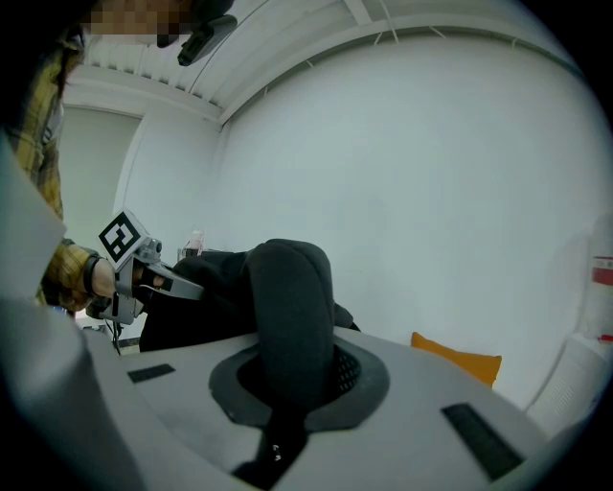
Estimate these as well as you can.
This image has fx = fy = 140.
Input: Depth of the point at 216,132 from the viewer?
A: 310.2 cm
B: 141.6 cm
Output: B
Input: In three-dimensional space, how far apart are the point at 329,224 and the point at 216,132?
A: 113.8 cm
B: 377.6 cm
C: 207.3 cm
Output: C
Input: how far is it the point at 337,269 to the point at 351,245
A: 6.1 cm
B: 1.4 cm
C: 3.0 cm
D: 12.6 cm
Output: D
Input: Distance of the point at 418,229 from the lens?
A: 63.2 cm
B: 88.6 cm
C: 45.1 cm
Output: C
